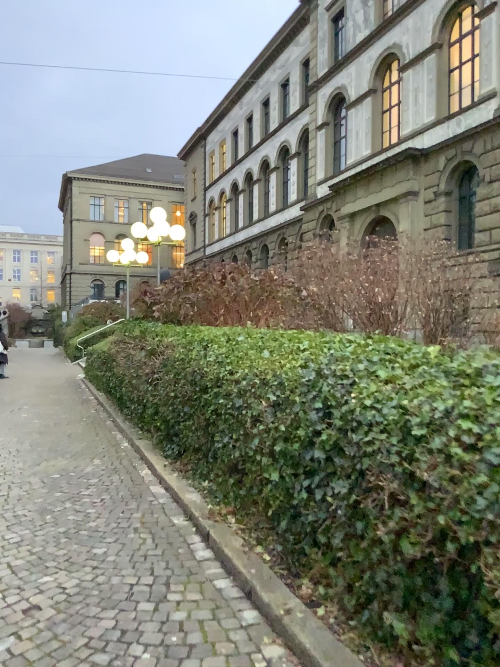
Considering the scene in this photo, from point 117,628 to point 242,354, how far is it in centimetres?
240

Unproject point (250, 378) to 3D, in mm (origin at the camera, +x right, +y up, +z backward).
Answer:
(8, -385, -4121)

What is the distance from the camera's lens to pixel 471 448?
2.14 meters

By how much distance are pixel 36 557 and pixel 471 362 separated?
284cm

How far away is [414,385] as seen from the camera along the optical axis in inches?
105

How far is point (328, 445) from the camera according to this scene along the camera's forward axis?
9.69 feet

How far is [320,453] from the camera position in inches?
118

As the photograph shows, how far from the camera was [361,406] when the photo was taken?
2771mm

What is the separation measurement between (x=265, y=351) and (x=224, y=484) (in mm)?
1066

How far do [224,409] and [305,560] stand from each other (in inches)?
62.4

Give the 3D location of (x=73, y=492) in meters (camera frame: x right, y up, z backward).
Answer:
(-1.51, -1.43, -4.74)

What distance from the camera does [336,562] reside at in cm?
269

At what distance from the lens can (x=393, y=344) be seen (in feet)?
11.1

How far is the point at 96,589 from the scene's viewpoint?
305 centimetres

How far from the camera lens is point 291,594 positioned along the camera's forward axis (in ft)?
9.30

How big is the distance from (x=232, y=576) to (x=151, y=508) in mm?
1371

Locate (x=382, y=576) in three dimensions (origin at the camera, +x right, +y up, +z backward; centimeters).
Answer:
(58, -108, -238)

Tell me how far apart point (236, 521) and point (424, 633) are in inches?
73.4
